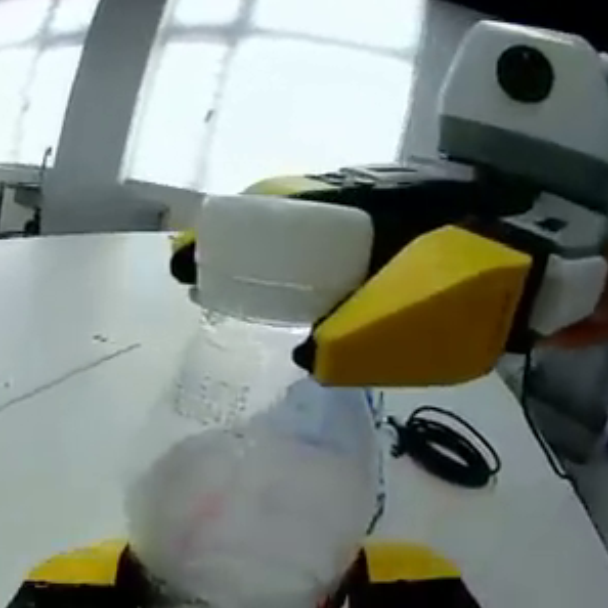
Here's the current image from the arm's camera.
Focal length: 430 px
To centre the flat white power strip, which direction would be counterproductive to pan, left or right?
right

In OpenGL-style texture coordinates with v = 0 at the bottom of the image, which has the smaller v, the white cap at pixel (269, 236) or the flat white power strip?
the flat white power strip

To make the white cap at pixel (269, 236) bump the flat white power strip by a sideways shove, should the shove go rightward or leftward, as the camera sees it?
leftward

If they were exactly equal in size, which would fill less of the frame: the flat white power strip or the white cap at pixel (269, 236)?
the flat white power strip

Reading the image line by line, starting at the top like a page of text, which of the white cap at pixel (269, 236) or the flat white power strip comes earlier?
the white cap

